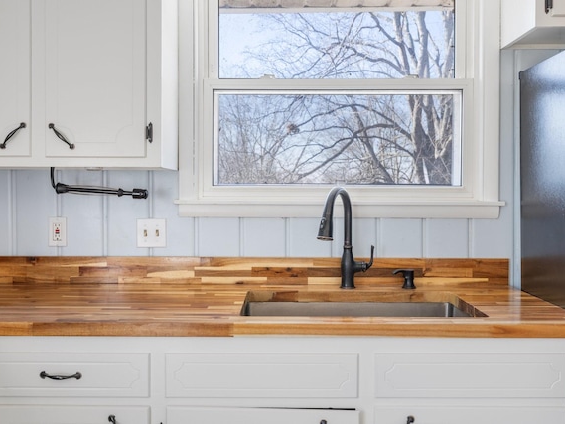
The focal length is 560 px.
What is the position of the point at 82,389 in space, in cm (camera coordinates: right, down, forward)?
(-54, 48, 151)

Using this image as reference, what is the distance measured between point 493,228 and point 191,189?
1147 mm

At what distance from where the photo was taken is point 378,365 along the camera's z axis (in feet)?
4.94

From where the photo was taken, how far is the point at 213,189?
85.6 inches

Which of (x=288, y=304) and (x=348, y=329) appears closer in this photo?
(x=348, y=329)

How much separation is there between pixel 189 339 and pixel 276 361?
0.24 meters

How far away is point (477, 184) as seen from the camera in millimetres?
2138

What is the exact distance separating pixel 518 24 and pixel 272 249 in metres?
1.17

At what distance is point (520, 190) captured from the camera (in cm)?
207

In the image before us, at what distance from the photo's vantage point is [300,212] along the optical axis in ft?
6.89

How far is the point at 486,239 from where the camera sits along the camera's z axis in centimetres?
211

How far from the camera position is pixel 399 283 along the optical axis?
82.6 inches

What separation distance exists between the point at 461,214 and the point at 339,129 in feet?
1.85

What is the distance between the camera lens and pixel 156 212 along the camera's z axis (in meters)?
2.13

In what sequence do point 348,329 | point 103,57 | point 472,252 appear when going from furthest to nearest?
1. point 472,252
2. point 103,57
3. point 348,329

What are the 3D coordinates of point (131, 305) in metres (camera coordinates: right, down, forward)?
(-0.46, 0.29, 1.72)

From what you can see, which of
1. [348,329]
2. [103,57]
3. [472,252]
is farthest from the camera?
[472,252]

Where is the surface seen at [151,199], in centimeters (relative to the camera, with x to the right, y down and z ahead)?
(-50, -5, 213)

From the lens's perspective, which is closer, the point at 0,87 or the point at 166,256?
the point at 0,87

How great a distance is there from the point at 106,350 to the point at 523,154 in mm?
1549

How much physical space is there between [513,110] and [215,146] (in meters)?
1.13

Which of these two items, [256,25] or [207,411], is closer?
[207,411]

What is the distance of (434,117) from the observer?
218 centimetres
